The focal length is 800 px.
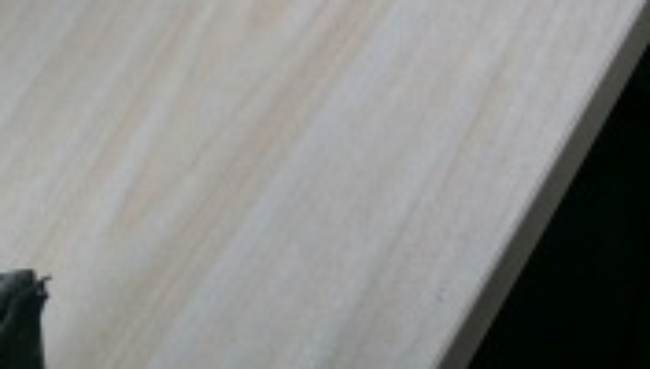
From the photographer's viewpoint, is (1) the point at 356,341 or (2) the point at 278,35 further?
(2) the point at 278,35

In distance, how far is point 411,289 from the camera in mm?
127

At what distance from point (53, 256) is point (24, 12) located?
6.4 centimetres

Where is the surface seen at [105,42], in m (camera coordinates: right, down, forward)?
(-0.047, -0.030, 0.171)

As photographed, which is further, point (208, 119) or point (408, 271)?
point (208, 119)

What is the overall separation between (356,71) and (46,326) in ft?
0.242

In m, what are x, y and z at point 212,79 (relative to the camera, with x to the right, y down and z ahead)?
(-0.022, -0.020, 0.158)

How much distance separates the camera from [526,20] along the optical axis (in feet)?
0.465

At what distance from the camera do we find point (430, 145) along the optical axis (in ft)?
0.450

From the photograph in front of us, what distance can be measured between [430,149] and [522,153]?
1.5cm

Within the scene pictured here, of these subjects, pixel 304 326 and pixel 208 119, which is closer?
pixel 304 326

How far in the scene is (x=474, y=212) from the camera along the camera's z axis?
129mm

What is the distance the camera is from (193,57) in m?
0.162

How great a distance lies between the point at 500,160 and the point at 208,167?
0.053 m

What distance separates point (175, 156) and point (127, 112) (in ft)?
0.055

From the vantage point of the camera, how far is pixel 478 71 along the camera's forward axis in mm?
140

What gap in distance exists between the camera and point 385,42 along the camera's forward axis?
0.149 meters

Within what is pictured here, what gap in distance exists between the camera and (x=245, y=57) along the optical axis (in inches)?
6.20

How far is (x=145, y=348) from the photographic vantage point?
13.6 cm

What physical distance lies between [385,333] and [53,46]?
10.1 cm

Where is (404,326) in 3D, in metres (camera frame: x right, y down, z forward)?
(0.012, 0.022, 0.124)
